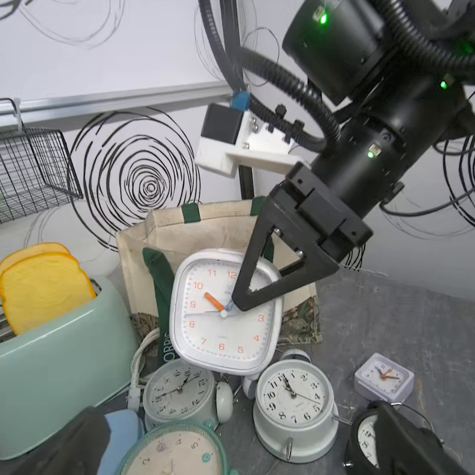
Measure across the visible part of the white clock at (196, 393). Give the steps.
Physical size ≈ 12.9 cm
Edge pixels: (144, 395), (231, 392)
Size in pixels = sqrt((231 - 144)^2 + (395 - 392)^2) = 87 px
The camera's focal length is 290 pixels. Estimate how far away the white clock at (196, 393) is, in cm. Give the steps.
Depth = focal length * physical size / size in pixels = 290 * 12.9 / 87 = 43.0 cm
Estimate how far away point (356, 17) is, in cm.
17.9
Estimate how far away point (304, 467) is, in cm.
35.8
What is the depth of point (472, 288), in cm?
61.0
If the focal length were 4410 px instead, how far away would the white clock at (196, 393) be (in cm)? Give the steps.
Depth = focal length * physical size / size in pixels = 4410 * 12.9 / 87 = 653.9 cm
